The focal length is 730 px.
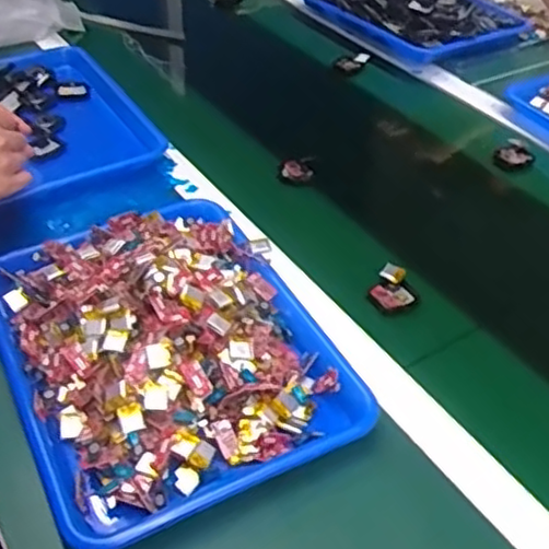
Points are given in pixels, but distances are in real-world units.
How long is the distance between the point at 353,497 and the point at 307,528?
0.041 meters

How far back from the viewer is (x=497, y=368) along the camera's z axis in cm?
61.4

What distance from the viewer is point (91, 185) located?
2.581 ft

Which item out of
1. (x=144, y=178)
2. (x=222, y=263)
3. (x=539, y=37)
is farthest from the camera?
(x=539, y=37)

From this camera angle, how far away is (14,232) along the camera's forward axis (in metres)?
0.747

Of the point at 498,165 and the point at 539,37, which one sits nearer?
the point at 498,165

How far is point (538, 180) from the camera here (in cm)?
85.4

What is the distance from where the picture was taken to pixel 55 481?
1.726 ft

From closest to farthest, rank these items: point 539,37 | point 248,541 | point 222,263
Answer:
point 248,541
point 222,263
point 539,37

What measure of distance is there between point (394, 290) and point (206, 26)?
0.989m

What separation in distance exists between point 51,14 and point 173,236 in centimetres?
57.3

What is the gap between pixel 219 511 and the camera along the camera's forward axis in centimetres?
52.2

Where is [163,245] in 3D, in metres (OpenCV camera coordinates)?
(-0.101, -0.026, 0.659)

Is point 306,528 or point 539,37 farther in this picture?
point 539,37

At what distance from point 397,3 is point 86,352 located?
0.755 meters

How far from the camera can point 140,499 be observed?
518 mm

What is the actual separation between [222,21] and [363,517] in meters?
1.165

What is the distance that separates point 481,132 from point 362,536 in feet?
2.700

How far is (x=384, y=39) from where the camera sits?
1.056 metres

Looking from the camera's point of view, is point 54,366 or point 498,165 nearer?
point 54,366

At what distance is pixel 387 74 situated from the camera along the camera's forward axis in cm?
104.1

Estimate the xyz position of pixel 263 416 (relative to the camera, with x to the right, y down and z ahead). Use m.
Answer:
(-0.009, 0.108, 0.559)

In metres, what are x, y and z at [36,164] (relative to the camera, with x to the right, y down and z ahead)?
(-0.274, -0.126, 0.830)
